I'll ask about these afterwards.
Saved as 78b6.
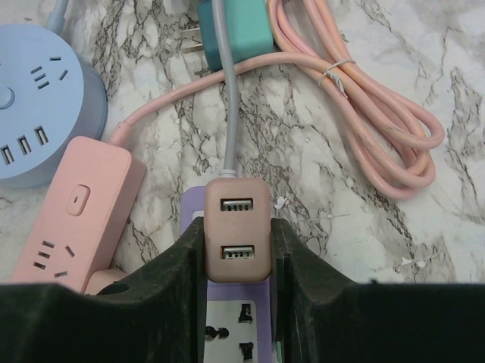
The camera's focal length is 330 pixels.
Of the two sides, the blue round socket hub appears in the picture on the left.
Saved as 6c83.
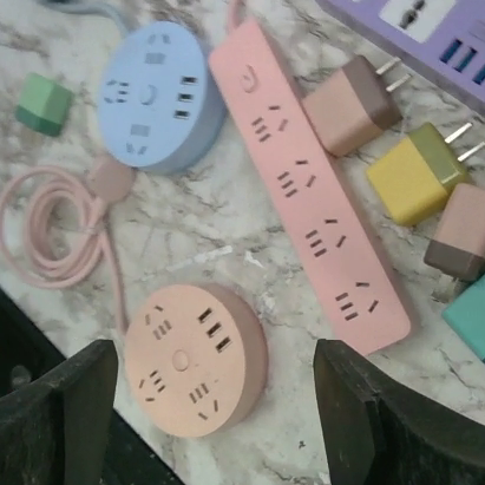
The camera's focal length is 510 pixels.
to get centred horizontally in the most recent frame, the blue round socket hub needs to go right.
